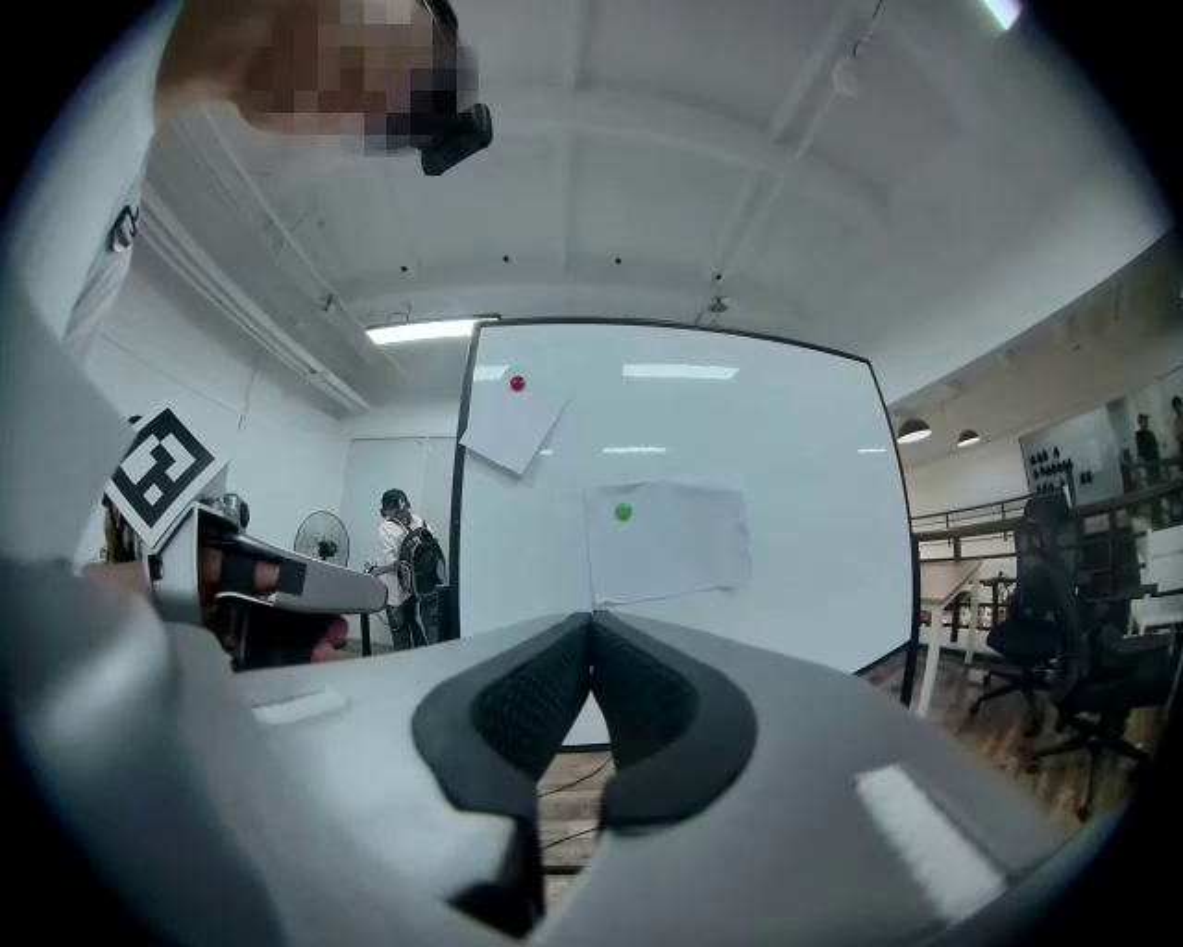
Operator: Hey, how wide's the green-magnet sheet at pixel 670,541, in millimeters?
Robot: 207 millimeters.
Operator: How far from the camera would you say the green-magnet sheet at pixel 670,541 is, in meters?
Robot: 0.475 meters.
